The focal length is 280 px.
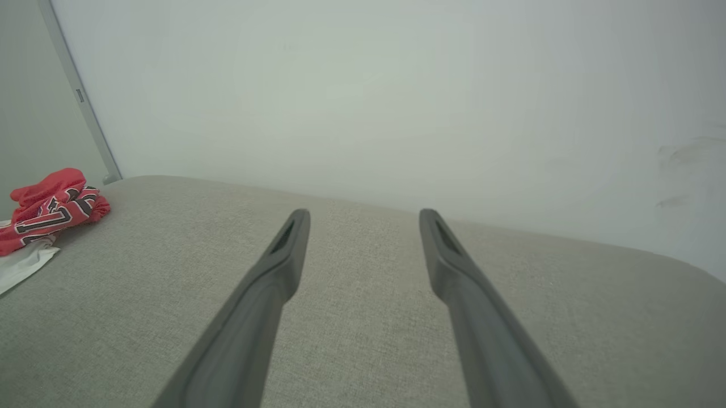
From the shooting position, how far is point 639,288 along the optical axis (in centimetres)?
32.0

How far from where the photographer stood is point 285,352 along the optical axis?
24.5 centimetres

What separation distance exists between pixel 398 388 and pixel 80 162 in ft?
3.67

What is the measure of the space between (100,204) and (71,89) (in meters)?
0.64

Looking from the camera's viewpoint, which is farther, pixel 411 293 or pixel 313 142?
pixel 313 142

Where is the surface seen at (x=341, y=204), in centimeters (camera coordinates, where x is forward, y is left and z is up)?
(49.7, 3.5, -0.7)

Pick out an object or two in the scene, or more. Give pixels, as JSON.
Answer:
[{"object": "garment", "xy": [48, 212]}]

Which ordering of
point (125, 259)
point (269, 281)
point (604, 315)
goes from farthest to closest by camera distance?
point (125, 259) > point (604, 315) > point (269, 281)

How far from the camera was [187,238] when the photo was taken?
0.39 m

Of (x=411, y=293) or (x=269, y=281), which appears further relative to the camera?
(x=411, y=293)

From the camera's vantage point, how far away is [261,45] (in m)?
0.58

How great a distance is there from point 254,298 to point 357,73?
552 mm

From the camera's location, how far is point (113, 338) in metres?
0.26

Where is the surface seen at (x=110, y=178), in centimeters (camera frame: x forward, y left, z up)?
(91.4, 85.1, 7.5)

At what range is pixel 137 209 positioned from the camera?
468 millimetres

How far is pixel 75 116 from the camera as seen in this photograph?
79.5 cm

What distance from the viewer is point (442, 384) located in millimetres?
223

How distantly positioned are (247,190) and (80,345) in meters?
0.34
